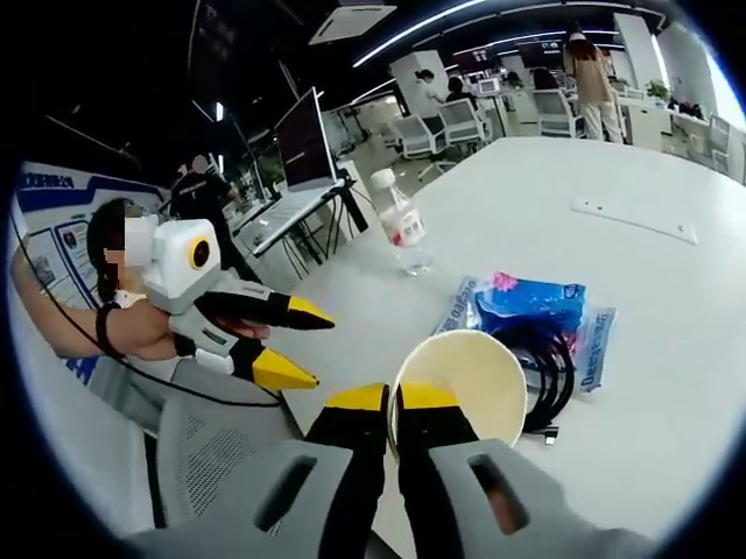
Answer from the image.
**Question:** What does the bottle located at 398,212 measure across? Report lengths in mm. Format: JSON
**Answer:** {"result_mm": 56}

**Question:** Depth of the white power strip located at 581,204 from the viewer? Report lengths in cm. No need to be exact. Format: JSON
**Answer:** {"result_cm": 36}

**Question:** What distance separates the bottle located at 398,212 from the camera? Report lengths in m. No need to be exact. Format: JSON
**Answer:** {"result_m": 0.34}

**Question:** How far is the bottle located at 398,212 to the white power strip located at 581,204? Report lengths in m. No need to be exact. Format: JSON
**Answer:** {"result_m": 0.38}

